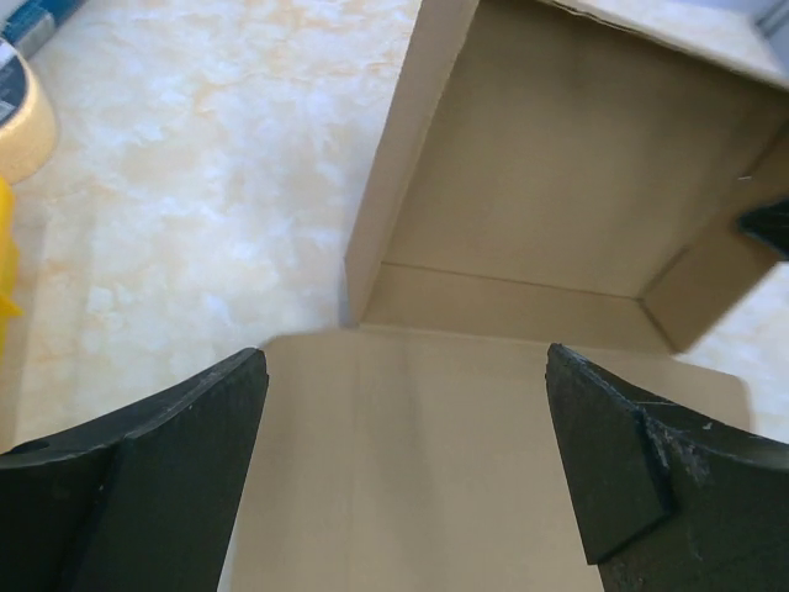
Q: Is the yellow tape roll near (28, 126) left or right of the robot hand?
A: left
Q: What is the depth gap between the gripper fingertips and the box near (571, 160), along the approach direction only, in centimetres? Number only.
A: 17.4
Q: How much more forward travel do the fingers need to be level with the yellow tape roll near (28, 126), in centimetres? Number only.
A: 17.6
